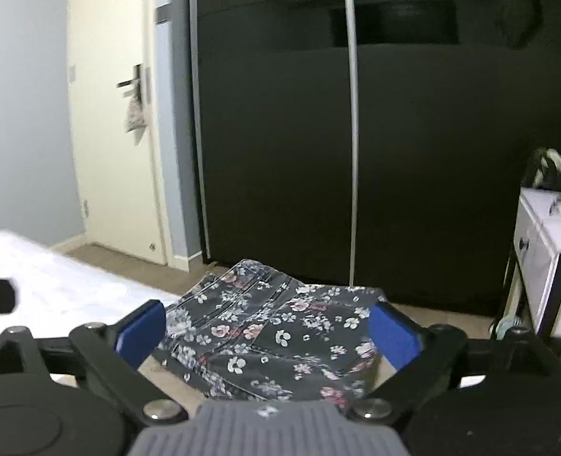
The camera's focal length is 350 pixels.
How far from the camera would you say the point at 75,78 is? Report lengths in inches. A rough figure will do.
72

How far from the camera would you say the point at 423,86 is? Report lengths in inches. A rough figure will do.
41

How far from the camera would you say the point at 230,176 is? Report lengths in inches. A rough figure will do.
61

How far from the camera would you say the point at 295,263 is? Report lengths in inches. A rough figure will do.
59

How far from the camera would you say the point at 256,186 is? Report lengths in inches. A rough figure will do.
58

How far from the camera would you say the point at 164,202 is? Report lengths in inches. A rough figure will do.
68

